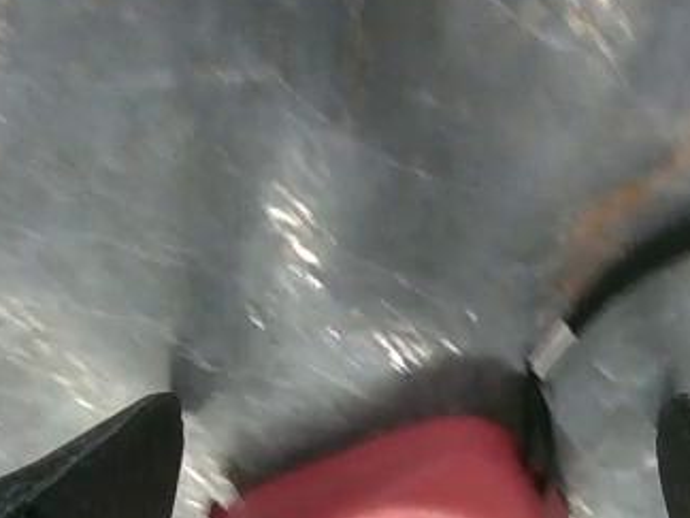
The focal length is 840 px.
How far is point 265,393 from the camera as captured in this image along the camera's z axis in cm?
15.4

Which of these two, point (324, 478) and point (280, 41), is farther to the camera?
point (324, 478)

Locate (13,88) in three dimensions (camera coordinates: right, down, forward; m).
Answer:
(-0.050, -0.026, 0.134)

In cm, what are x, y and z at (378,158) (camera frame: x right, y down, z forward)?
(0.5, -1.5, 13.2)

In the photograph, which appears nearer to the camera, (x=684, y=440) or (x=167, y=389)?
(x=684, y=440)

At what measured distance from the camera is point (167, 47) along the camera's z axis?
0.128 meters

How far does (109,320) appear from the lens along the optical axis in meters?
0.151

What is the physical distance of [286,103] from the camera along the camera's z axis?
129 mm

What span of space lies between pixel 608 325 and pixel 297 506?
6.4 centimetres

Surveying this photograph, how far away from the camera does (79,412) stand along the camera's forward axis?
161 mm

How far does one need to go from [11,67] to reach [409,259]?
67 mm

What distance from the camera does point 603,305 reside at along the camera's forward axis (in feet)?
0.453

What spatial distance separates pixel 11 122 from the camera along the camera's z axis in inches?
5.36

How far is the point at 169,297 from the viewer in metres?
0.147

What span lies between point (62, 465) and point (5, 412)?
5.8 cm

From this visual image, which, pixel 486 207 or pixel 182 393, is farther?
pixel 182 393

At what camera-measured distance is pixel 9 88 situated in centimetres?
13.4

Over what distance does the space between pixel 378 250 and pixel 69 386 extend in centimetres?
6.5

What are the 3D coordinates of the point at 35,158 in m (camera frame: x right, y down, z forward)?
(-0.049, -0.016, 0.139)

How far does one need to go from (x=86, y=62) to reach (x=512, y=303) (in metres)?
0.077

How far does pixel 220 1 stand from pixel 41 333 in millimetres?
69
